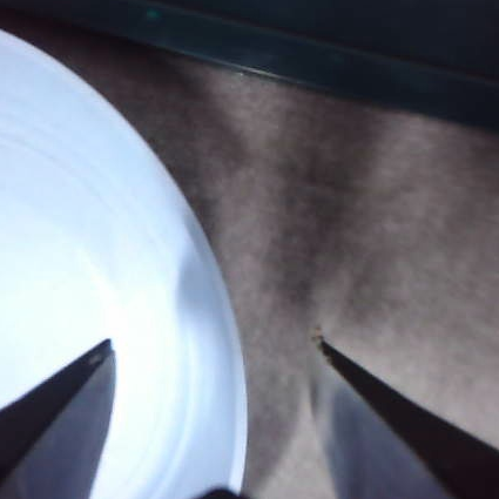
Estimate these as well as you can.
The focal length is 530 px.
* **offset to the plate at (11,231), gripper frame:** Left 2.5 inches, then up 0.7 inches, then forward 2.1 inches.
